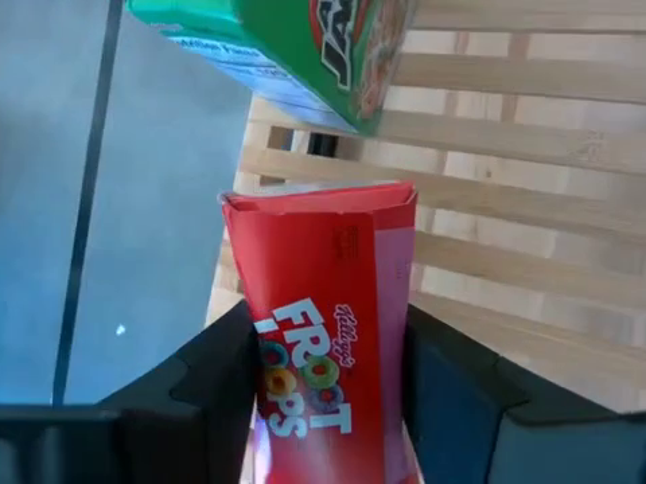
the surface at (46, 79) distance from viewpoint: 181.9 centimeters.
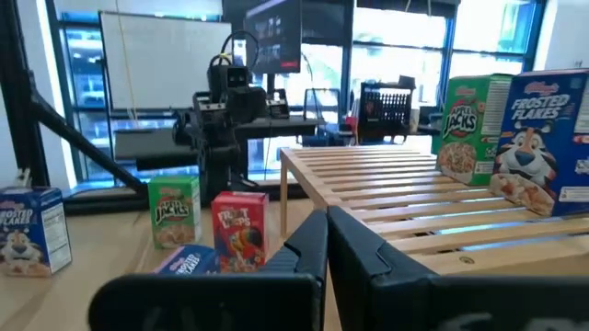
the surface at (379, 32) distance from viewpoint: 370.8 centimeters.
